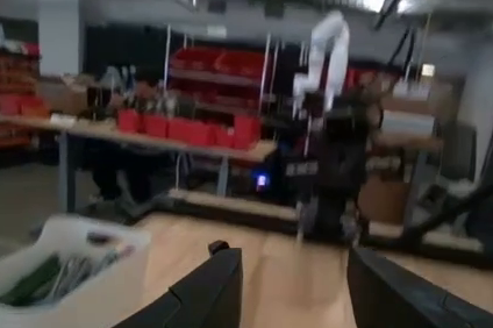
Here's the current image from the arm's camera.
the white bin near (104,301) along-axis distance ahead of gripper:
224 mm
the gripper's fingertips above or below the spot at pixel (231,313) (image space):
above
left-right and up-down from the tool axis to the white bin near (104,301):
176 mm left, 170 mm down
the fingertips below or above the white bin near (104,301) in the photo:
above
